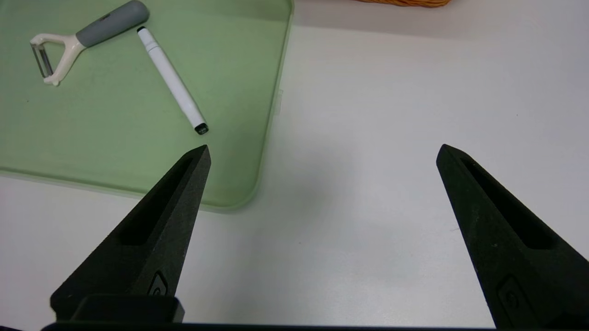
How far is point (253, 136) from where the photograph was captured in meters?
0.32

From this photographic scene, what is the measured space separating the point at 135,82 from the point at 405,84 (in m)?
0.30

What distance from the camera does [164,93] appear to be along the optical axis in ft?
1.10

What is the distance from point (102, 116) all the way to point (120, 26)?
0.353 feet

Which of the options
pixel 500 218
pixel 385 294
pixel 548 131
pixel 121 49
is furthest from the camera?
pixel 121 49

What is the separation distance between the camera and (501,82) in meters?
0.32

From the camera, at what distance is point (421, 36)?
13.25 inches

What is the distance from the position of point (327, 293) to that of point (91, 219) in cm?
24.9

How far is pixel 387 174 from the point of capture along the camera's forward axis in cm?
29.7

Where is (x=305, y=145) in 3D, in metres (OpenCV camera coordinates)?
(0.009, -0.023, 0.310)

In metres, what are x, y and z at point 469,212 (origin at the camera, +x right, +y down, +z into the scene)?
(0.055, 0.014, 0.095)

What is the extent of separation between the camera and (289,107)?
32.3 centimetres

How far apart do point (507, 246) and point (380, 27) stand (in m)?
0.33

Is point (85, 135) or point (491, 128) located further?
point (85, 135)

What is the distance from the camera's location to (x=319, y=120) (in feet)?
1.04

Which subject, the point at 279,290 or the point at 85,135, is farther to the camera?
the point at 85,135

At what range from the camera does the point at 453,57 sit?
327 mm
